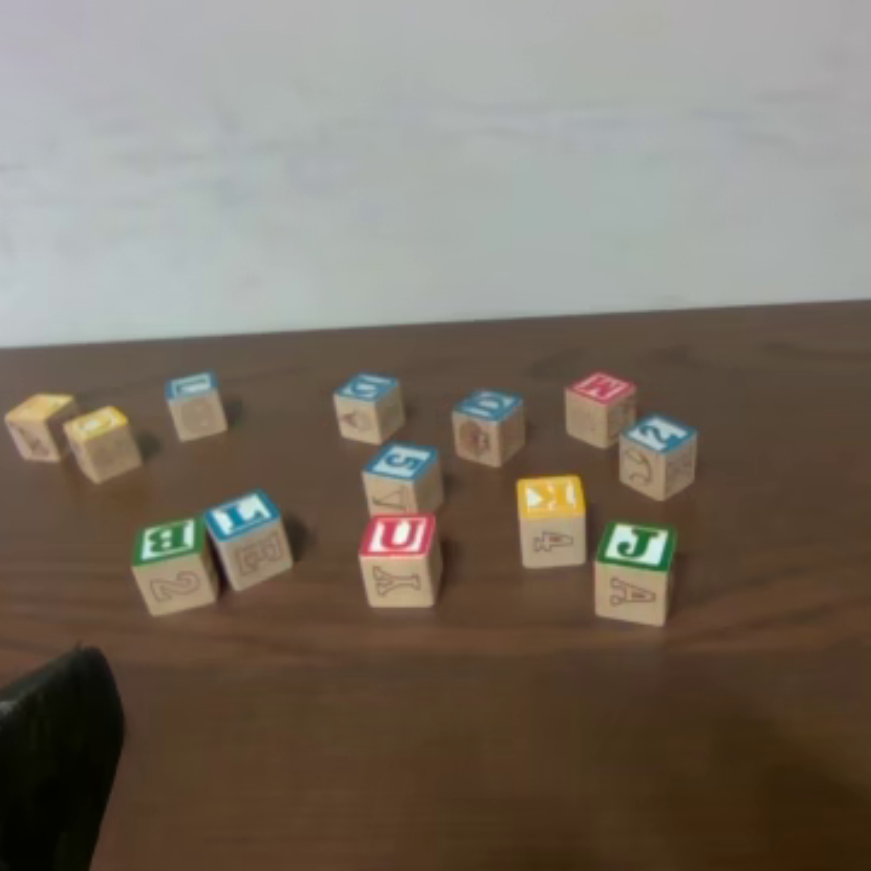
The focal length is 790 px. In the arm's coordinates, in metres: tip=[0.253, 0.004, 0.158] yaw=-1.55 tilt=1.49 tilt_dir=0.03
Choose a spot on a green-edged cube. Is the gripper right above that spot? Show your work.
Green-edged cube: at (170, 560)
Spot straight below the gripper: below the picture
Gap right in the picture ≈ -0.161 m
Gap up in the picture ≈ 0.206 m
Picture right, in the arm's axes = (cos(yaw), sin(yaw)) = (cos(-1.55), sin(-1.55)) = (0.021, -1.000)
Picture up, in the arm's axes = (-sin(yaw), cos(yaw)) = (1.000, 0.021)
Move = gap right × picture right + gap up × picture up = -0.161 × (0.021, -1.000) + 0.206 × (1.000, 0.021) = (0.203, 0.165) m
Goal = tip + move = (0.253, 0.004) + (0.203, 0.165) = (0.456, 0.169) m
Length of the move = √(0.203² + 0.165²) = 0.262 m
Lined up (within 0.02 m)? 0.262 ≥ 0.02, so no
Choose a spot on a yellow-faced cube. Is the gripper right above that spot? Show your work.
Yellow-faced cube: at (102, 439)
Spot straight below the gripper: below the picture
Gap right in the picture ≈ -0.244 m
Gap up in the picture ≈ 0.321 m
Picture right, in the arm's axes = (cos(yaw), sin(yaw)) = (cos(-1.55), sin(-1.55)) = (0.021, -1.000)
Picture up, in the arm's axes = (-sin(yaw), cos(yaw)) = (1.000, 0.021)
Move = gap right × picture right + gap up × picture up = -0.244 × (0.021, -1.000) + 0.321 × (1.000, 0.021) = (0.316, 0.251) m
Goal = tip + move = (0.253, 0.004) + (0.316, 0.251) = (0.569, 0.255) m
Length of the move = √(0.316² + 0.251²) = 0.404 m
Lined up (within 0.02 m)? 0.404 ≥ 0.02, so no
